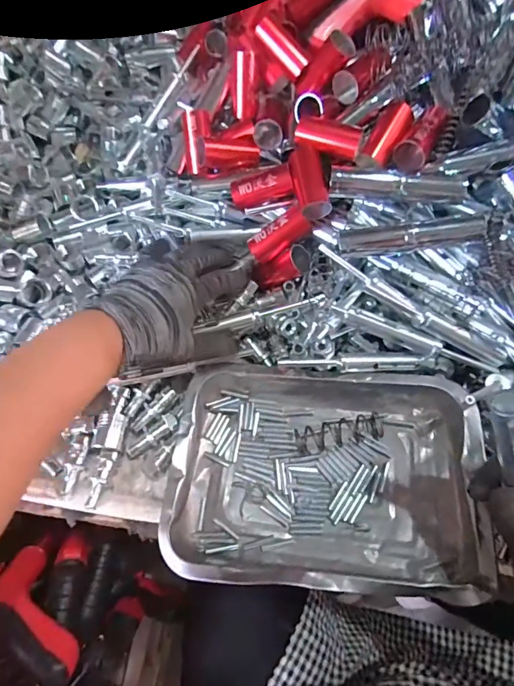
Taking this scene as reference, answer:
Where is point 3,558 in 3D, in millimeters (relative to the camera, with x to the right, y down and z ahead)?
(-268, 228, 446)

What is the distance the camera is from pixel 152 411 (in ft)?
1.318

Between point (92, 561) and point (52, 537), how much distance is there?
5.6 cm

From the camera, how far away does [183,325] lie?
0.359 meters

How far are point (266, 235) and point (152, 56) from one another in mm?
397

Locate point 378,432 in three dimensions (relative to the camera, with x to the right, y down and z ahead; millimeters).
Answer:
(111, 81, 382)

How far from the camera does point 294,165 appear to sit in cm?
40.3

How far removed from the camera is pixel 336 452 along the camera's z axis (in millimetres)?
386

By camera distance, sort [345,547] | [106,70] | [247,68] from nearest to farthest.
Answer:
1. [345,547]
2. [247,68]
3. [106,70]

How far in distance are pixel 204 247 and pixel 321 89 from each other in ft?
0.663

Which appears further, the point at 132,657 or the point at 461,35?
the point at 132,657

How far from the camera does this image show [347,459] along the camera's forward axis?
381 millimetres

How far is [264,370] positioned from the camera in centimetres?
42.2

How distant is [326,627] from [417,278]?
39.5 centimetres

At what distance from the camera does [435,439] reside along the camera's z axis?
1.236 ft

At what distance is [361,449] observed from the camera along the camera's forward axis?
1.259 feet

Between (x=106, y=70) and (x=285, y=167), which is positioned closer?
(x=285, y=167)

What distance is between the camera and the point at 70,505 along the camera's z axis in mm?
378

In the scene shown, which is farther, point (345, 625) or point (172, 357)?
point (345, 625)

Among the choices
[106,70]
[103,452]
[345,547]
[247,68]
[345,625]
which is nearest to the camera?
[345,547]

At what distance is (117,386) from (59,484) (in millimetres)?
101

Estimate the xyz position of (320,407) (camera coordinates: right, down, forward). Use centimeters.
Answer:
(6.2, 6.2, 41.0)
